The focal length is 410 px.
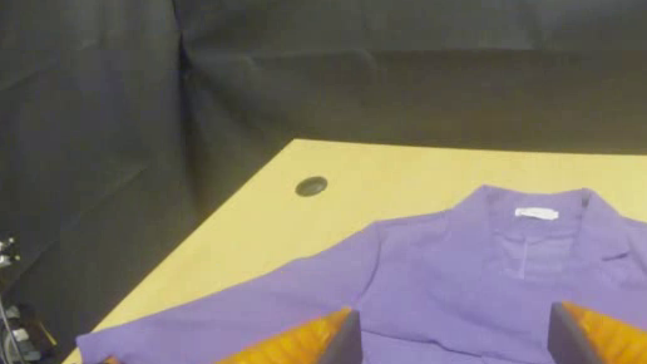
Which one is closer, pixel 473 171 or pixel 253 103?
pixel 473 171

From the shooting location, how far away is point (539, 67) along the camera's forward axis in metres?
0.475

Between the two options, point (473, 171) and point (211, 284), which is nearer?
point (211, 284)

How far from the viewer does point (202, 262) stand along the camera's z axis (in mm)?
553

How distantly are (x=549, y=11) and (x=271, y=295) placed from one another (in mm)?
533

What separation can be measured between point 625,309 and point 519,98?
37.5 centimetres

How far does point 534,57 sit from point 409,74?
0.684 feet

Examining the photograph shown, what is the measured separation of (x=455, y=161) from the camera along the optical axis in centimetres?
60.5

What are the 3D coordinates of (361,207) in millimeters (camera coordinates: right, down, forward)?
(53, 42, 575)

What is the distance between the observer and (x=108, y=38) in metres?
0.812

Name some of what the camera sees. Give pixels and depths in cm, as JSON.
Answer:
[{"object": "purple button-up shirt", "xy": [467, 296], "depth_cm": 37.8}, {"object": "stretched sleeve", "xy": [205, 320], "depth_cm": 42.8}]

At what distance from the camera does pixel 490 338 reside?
0.317m

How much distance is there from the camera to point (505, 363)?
0.931 feet

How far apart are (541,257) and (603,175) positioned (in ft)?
0.631

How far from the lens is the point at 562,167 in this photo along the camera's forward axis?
50.1 centimetres

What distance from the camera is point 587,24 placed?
39.6cm

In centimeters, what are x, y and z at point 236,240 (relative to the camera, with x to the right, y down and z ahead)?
(-13.2, 9.8, 58.7)

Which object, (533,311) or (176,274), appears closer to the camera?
(533,311)
